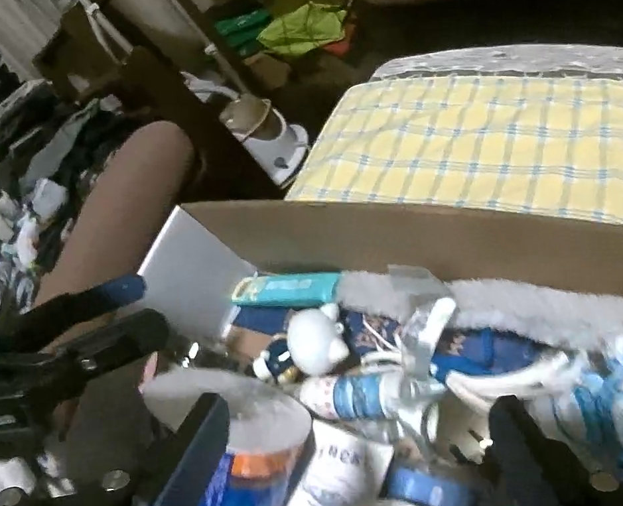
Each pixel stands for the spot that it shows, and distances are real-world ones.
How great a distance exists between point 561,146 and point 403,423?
266 mm

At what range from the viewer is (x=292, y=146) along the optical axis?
1.20m

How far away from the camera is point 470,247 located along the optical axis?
0.20 metres

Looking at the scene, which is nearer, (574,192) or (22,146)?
(574,192)

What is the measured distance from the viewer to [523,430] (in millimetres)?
85

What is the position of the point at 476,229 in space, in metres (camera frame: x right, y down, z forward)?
(0.082, -0.013, 0.192)

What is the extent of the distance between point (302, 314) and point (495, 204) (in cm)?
17.5

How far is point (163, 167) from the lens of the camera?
2.596 feet

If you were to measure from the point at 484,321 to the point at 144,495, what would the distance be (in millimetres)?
196

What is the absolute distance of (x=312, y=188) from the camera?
0.43 m

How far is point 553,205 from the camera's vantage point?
0.28m

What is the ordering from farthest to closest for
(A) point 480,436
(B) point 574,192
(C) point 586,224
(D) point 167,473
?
(B) point 574,192
(A) point 480,436
(C) point 586,224
(D) point 167,473

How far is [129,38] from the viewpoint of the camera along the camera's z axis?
817mm

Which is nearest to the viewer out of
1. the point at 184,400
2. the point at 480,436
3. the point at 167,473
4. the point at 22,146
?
the point at 167,473

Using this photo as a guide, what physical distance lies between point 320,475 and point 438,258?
145mm

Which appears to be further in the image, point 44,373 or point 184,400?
point 184,400

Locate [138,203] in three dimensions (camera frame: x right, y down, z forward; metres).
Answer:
(-0.342, -0.102, 0.756)

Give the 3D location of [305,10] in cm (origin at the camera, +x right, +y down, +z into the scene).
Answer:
(-3.8, -74.0, 109.3)

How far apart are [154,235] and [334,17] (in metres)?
0.85

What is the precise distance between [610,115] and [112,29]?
993 mm

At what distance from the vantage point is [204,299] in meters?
0.36

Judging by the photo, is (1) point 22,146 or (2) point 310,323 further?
(1) point 22,146

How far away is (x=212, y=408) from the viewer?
0.346 ft
